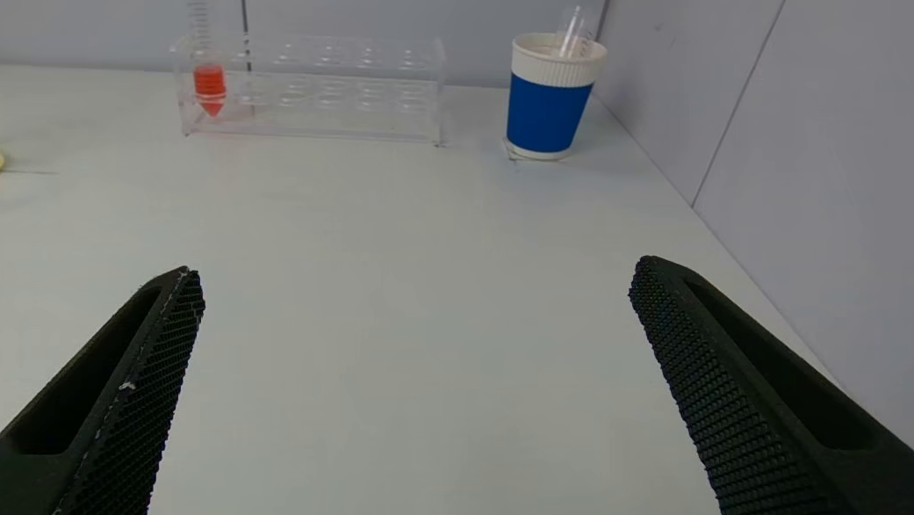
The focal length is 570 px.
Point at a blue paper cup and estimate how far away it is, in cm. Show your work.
Location: (554, 79)
Edges: (550, 159), (560, 34)
Size in the image = sqrt((560 - 550)^2 + (159 - 34)^2) = 125 px
Actual size: about 10.9 cm
Distance from the camera = focal length * actual size / size in the image = 570 * 10.9 / 125 = 49.7 cm
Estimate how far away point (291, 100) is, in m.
0.524
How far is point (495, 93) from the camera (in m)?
0.646
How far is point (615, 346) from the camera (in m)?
0.323
